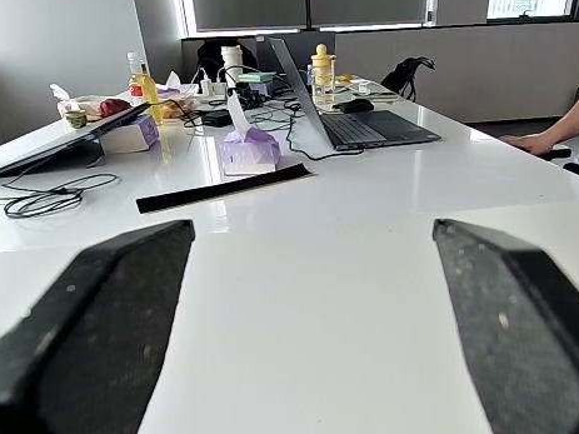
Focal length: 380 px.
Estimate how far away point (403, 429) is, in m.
0.240
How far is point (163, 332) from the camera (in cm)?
8.2
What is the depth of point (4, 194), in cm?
63.3
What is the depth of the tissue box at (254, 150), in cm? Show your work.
True span ≈ 10.3 cm
Endpoints: (220, 153), (279, 149)
Span in pixels = √((279 − 220)² + (153 − 149)²) = 59 px
Depth = focal length × true span ÷ span in pixels = 380 × 10.3 ÷ 59 = 66.3 cm
